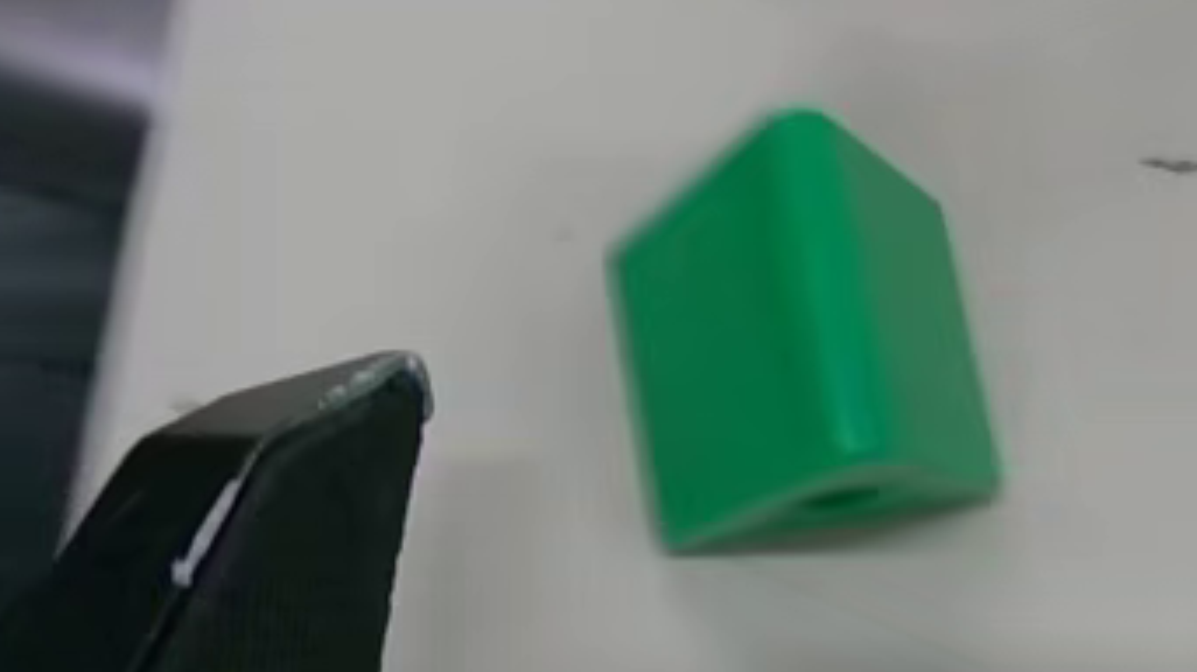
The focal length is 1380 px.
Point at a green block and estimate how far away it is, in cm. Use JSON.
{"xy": [792, 330], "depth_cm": 10.5}
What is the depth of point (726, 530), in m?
0.111
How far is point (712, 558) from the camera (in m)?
0.121
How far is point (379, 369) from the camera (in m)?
0.096
